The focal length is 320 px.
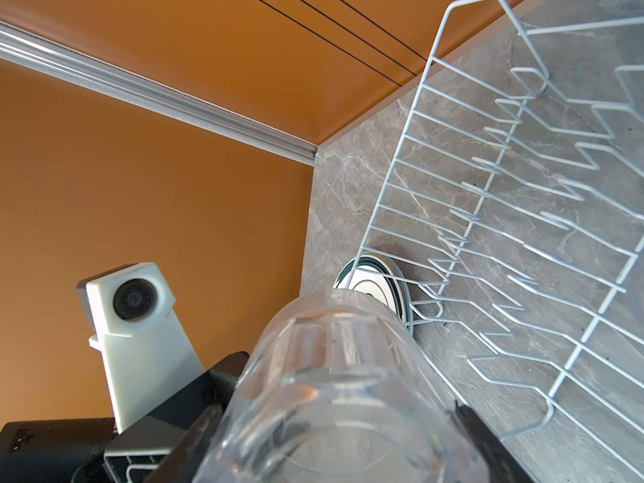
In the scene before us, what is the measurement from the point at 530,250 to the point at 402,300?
0.504 ft

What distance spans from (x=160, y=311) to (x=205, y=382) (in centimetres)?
4.6

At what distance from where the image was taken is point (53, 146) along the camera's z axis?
620 mm

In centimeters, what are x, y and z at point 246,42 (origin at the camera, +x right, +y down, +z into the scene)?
(-12.4, -31.0, 54.0)

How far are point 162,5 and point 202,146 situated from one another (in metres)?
0.29

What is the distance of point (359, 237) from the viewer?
588 mm

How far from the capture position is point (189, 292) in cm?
71.1

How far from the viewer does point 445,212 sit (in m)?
0.42

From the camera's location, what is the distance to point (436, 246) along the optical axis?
427mm

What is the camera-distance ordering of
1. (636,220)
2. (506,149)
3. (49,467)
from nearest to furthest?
(49,467)
(636,220)
(506,149)

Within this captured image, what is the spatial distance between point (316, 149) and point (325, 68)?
28.9 centimetres

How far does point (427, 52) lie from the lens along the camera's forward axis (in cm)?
50.4

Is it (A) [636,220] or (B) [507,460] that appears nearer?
(B) [507,460]

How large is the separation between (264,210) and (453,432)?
2.499 feet

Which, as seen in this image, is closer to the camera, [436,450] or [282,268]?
[436,450]

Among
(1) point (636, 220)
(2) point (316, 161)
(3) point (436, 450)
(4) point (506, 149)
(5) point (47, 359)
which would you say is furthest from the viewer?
(2) point (316, 161)

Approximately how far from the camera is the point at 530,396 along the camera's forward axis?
0.29 m

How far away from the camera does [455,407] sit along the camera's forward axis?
0.289ft

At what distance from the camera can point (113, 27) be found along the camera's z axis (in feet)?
1.80

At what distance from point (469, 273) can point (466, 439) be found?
33.0 cm

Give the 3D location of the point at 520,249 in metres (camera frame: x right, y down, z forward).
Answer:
(0.210, 0.008, 0.325)

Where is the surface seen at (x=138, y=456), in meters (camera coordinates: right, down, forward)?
(-0.076, 0.084, 0.139)

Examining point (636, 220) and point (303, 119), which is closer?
point (636, 220)
